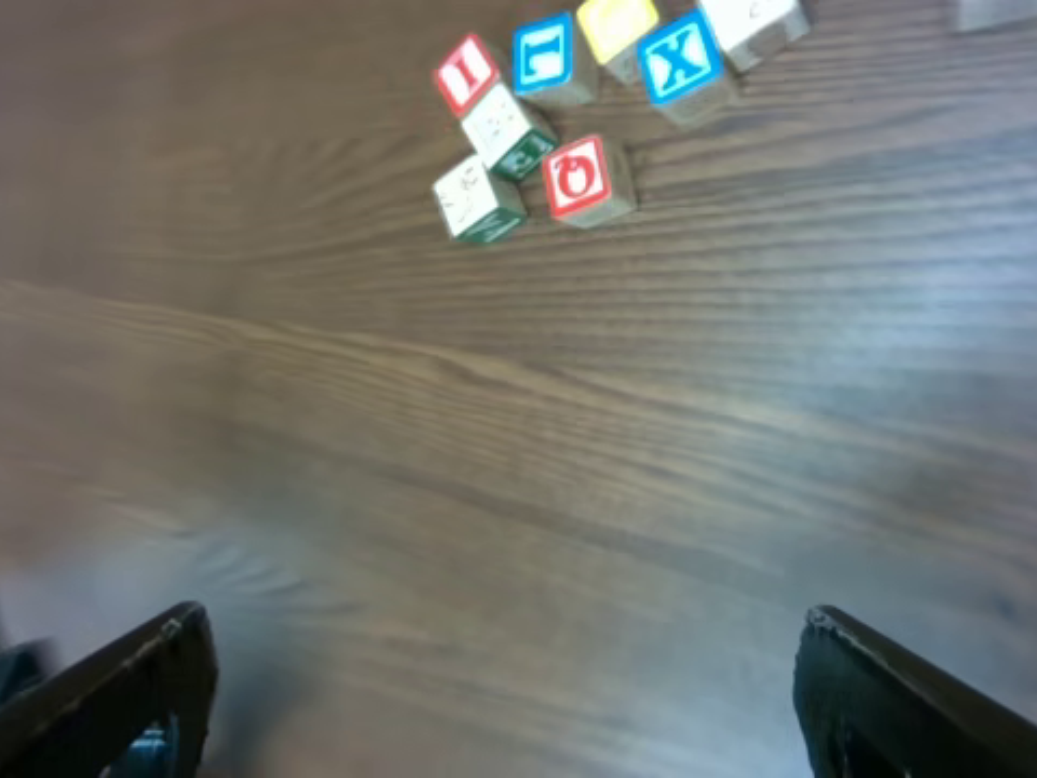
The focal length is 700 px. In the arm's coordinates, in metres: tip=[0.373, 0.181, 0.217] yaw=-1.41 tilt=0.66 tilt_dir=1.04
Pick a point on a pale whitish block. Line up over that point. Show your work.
Pale whitish block: at (750, 39)
Where the gripper would land: (785, 459)
Gap right in the image ~ -0.012 m
Gap up in the image ~ 0.166 m
Image right, in the arm's axes = (cos(yaw), sin(yaw)) = (cos(-1.41), sin(-1.41)) = (0.160, -0.987)
Image up, in the arm's axes = (-sin(yaw), cos(yaw)) = (0.987, 0.160)
Move = gap right * image right + gap up * image up = -0.012 * (0.160, -0.987) + 0.166 * (0.987, 0.160) = (0.162, 0.038) m
Goal = tip + move = (0.373, 0.181) + (0.162, 0.038) = (0.535, 0.219) m
Distance to move = sqrt(0.162**2 + 0.038**2) = 0.166 m
Lined up already (within 0.02 m)? 0.166 >= 0.02, so no
